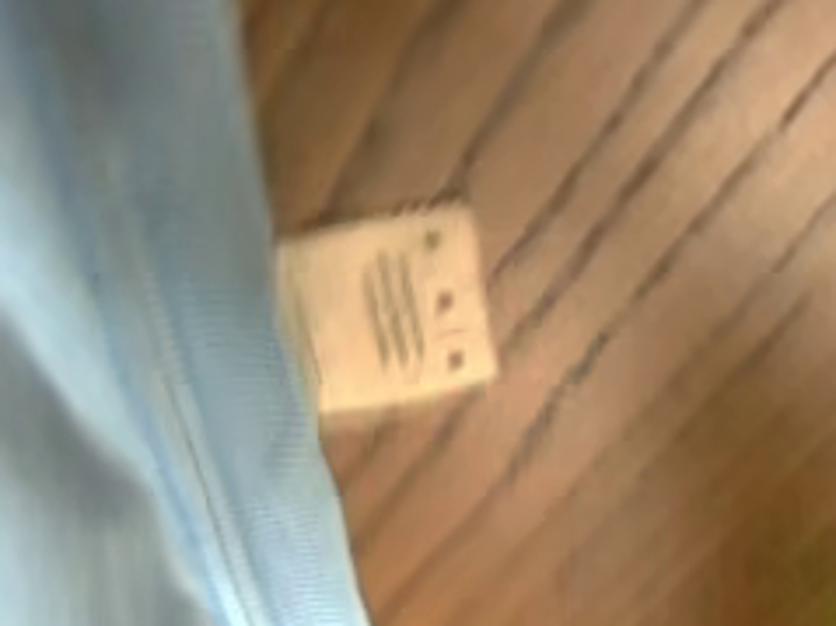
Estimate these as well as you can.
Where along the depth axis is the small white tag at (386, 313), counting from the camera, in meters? 0.143
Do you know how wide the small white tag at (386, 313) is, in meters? 0.024
